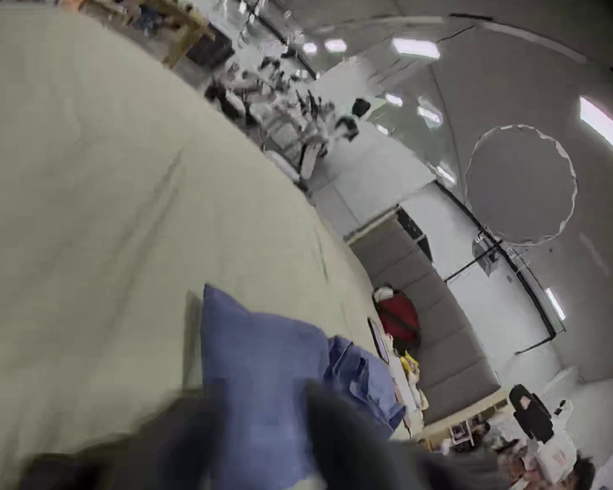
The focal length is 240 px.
Q: More than 0.7 m between the camera and the point at (x=319, y=221)?
A: Yes
Q: Which of the point at (x=364, y=154) and the point at (x=357, y=306) is at the greater distance from the camera?
A: The point at (x=364, y=154)
Q: camera to the point at (x=165, y=271) distance pls
A: 0.17 m
Q: How far into the scene is the point at (x=456, y=250), counting from the camera?
A: 6.19 m
Q: Looking at this photo, what's the depth of the point at (x=293, y=111)?
A: 3.90 m
Q: depth from camera for the point at (x=429, y=130)
A: 7.58 m
